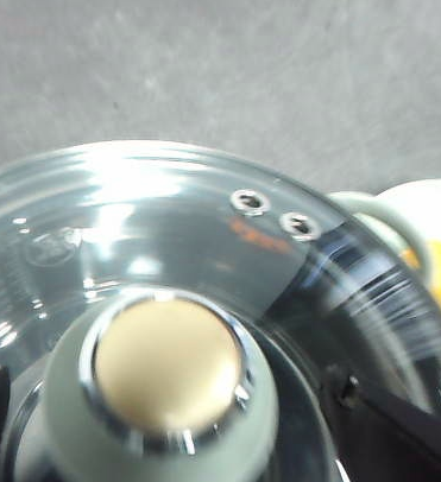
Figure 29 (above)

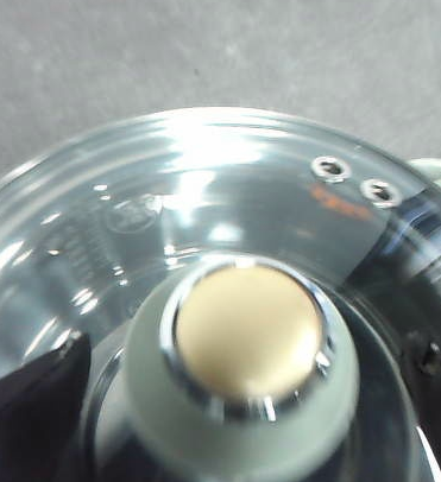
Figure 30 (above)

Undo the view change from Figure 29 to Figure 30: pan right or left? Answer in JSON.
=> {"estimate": "right"}
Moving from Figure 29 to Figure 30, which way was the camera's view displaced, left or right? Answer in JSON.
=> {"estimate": "left"}
